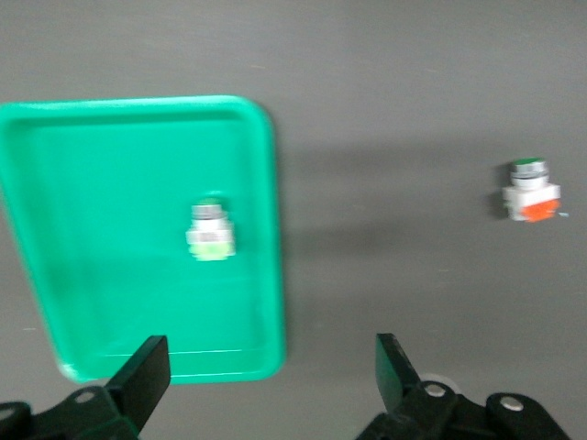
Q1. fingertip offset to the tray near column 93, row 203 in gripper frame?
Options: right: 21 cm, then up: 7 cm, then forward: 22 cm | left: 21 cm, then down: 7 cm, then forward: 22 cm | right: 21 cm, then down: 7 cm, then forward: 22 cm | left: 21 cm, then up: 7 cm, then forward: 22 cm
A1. left: 21 cm, then up: 7 cm, then forward: 22 cm

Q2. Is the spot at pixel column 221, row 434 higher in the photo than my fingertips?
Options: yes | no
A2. no

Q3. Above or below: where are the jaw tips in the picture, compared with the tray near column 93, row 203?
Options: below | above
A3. below

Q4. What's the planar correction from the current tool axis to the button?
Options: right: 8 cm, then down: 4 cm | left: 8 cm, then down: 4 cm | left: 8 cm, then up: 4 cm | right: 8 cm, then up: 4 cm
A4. left: 8 cm, then up: 4 cm

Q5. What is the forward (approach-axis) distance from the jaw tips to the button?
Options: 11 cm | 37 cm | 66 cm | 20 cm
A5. 20 cm

